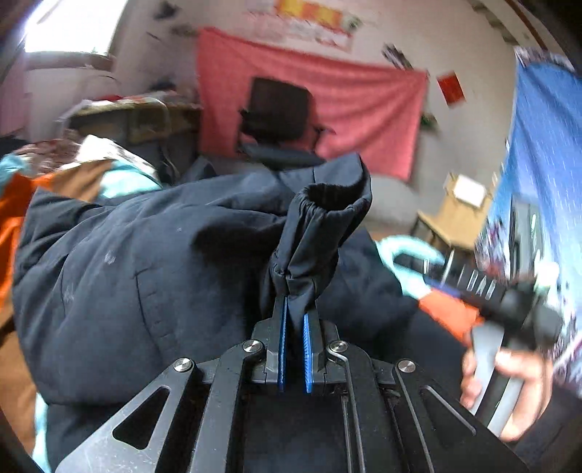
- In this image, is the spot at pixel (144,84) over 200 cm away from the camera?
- nope
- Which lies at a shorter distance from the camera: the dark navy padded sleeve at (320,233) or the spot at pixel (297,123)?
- the dark navy padded sleeve at (320,233)
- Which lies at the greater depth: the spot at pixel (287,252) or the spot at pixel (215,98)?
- the spot at pixel (215,98)
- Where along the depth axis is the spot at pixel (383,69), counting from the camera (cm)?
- 127.0 cm
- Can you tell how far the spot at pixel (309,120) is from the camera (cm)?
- 148.2 cm
